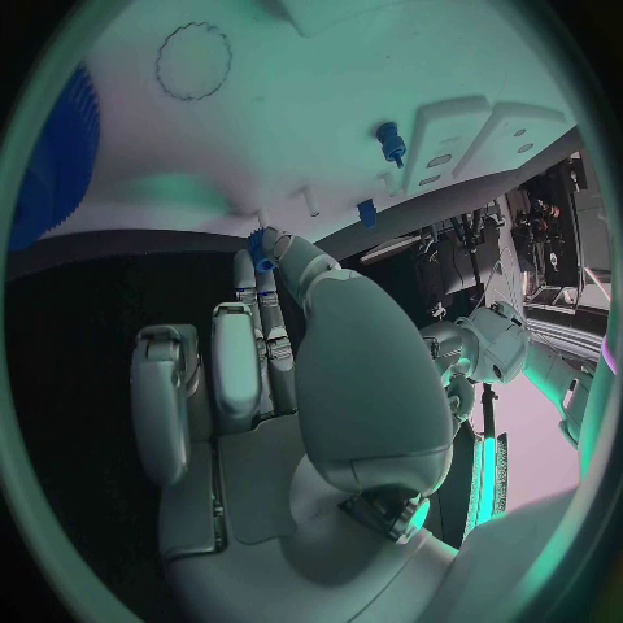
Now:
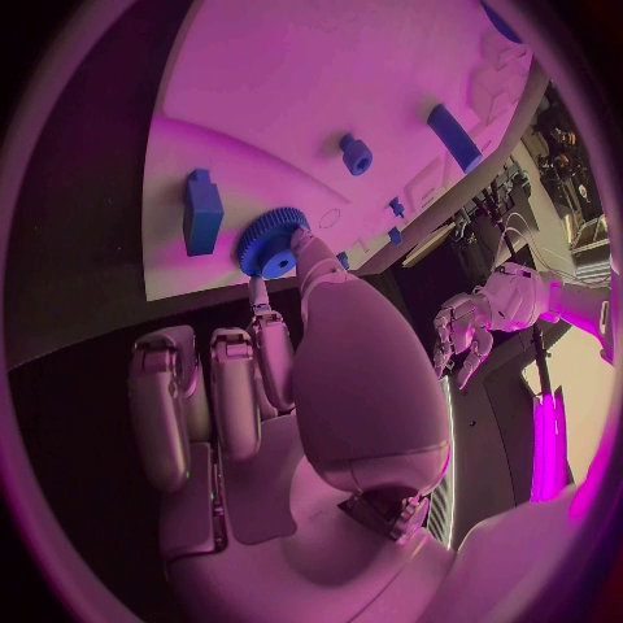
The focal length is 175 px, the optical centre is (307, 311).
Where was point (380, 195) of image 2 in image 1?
[369, 82]
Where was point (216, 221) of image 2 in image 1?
moved
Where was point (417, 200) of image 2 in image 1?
[423, 163]
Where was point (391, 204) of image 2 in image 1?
[382, 135]
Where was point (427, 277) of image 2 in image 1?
[381, 279]
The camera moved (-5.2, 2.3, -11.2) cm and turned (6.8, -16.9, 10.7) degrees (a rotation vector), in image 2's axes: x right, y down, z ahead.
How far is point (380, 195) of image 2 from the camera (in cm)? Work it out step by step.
In image 1: (369, 82)
Lens distortion: too large to triangulate
Depth by eye ≈ 15.8 cm
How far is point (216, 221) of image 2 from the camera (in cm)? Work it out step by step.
In image 1: it moved, so can't triangulate
Depth by eye ≈ 5.9 cm
